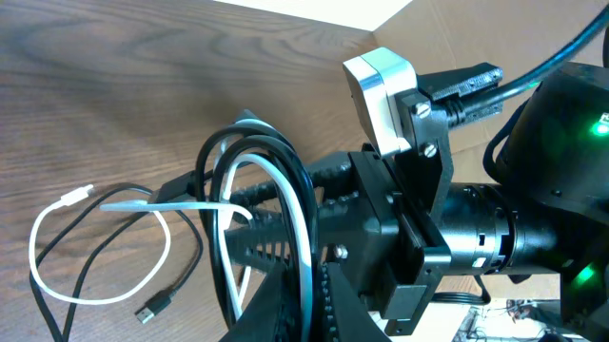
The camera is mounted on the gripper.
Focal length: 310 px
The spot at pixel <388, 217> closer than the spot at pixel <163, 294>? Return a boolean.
True
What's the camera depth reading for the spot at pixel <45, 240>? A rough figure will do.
Approx. 0.29 metres.
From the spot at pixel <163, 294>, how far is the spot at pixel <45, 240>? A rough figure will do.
Approx. 0.12 metres.
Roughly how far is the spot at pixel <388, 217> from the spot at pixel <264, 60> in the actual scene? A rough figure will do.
Approx. 0.48 metres.
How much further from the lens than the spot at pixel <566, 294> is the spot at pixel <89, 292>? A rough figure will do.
Approx. 0.13 metres.
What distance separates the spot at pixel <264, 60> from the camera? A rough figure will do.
Approx. 0.56 metres.
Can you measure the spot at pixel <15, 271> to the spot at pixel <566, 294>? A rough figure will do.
Approx. 0.42 metres.
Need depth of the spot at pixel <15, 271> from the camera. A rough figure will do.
Approx. 0.27 metres.
